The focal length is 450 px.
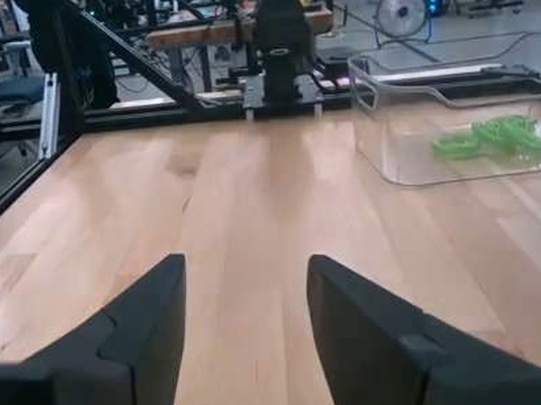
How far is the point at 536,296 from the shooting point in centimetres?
33.7

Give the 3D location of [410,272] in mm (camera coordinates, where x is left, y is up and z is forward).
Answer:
(-107, -55, 366)

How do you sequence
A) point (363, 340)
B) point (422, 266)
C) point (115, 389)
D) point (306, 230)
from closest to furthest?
point (115, 389)
point (363, 340)
point (422, 266)
point (306, 230)

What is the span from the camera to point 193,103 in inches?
29.53

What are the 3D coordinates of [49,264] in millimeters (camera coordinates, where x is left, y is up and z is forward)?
(211, -59, 398)

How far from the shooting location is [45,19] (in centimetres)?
67.4

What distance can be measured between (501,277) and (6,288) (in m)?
0.41

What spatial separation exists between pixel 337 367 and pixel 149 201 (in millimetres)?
444

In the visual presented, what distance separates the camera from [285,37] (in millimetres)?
687

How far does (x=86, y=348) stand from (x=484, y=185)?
1.612ft

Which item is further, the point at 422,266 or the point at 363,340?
the point at 422,266

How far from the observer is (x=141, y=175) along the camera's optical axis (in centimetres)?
57.3

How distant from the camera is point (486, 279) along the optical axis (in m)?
0.35

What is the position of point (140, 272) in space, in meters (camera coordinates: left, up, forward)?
(0.115, -0.062, 0.380)

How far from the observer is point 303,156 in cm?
58.9

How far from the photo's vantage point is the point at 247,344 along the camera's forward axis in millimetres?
302

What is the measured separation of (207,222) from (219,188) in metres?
0.08

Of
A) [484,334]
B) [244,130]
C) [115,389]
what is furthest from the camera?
[244,130]

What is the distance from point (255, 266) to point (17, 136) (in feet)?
2.03

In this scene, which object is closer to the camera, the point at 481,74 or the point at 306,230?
the point at 306,230

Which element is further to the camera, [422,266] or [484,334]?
[422,266]

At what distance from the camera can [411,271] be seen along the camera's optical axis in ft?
1.21

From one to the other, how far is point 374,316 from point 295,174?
0.47m
